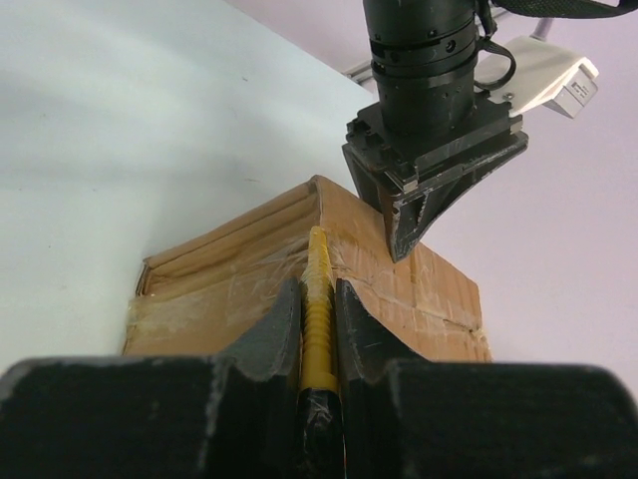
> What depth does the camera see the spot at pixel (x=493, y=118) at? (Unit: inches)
8.7in
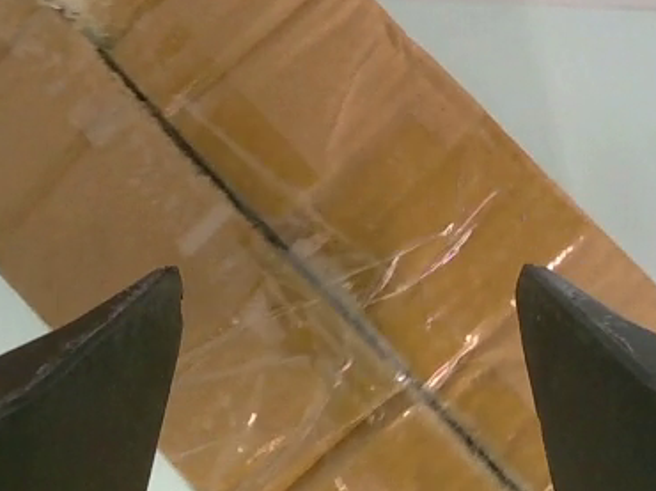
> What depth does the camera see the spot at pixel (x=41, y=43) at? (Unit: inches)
7.7in
